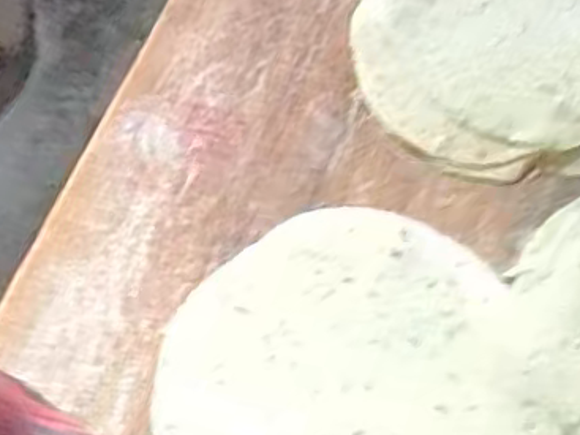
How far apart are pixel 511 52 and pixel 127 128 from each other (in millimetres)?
192

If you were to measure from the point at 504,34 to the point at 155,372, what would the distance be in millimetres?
242

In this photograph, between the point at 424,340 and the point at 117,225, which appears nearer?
the point at 424,340

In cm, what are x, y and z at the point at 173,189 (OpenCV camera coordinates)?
(-5.5, -1.3, 44.0)

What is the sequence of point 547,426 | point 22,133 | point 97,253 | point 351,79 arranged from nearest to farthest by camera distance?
point 547,426, point 97,253, point 351,79, point 22,133

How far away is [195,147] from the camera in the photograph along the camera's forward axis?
45.4 centimetres

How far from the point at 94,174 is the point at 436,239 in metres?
0.161

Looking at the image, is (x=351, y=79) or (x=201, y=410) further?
(x=351, y=79)

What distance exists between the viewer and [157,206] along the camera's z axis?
436 millimetres

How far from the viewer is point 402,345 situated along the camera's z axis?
390 millimetres

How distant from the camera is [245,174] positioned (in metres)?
0.447

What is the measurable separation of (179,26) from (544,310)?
0.236 meters

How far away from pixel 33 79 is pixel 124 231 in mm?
1278

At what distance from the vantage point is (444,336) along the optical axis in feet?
1.282

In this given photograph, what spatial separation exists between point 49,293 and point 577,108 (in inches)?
10.15

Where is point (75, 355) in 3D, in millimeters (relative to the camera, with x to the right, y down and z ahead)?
(-91, 58, 392)

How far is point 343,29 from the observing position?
0.490 metres

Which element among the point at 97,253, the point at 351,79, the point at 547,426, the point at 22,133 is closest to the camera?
the point at 547,426

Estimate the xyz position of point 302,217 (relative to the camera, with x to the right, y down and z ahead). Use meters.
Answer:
(0.006, 0.000, 0.424)

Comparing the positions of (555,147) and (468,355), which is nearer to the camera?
(468,355)

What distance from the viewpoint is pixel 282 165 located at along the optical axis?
452 mm

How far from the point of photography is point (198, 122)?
18.18 inches

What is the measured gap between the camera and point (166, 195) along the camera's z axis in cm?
43.8
